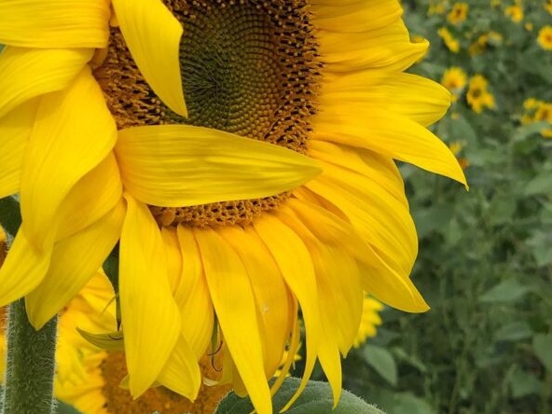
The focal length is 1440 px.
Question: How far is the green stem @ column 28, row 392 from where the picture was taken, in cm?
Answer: 54.6 cm.

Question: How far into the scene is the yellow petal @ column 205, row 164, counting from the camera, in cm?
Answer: 52.5 cm.

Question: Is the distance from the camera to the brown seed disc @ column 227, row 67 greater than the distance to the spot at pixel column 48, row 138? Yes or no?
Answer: Yes.

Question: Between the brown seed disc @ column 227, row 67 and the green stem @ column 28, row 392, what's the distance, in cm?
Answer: 15.2 cm.

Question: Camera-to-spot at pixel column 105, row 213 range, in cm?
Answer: 51.8 cm.

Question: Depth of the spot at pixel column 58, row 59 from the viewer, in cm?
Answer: 50.5 cm.

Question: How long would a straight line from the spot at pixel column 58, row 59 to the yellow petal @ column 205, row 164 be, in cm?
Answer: 6.6 cm.

